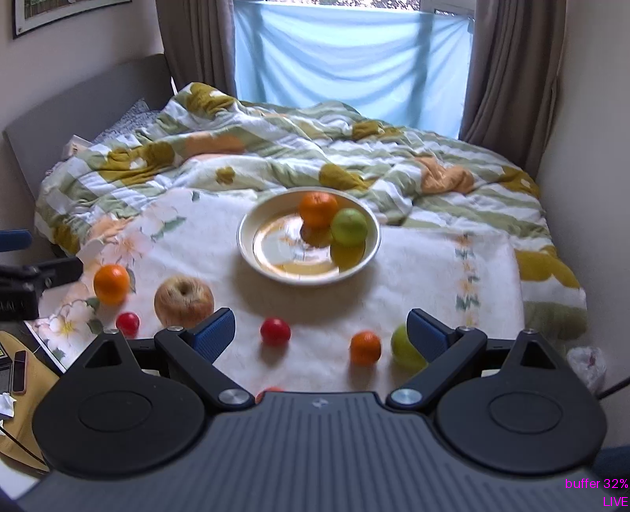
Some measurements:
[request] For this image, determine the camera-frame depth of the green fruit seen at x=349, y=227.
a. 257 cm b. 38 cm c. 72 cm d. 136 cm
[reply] b. 38 cm
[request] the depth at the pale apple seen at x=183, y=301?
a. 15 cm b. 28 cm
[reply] b. 28 cm
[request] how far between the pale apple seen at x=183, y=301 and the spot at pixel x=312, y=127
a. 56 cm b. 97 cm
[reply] b. 97 cm
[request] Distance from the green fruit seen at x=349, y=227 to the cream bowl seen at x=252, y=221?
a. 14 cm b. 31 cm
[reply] a. 14 cm
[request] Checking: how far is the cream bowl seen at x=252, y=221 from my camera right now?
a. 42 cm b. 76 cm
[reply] a. 42 cm
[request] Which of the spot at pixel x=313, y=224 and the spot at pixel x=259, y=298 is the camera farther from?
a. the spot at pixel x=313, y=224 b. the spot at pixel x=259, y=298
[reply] a. the spot at pixel x=313, y=224
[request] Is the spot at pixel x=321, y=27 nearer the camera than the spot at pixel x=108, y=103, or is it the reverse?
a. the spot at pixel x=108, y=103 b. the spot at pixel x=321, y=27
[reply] a. the spot at pixel x=108, y=103
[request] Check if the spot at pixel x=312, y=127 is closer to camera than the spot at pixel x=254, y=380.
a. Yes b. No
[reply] b. No
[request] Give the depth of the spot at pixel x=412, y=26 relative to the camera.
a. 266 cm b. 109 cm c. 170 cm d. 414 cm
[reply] b. 109 cm
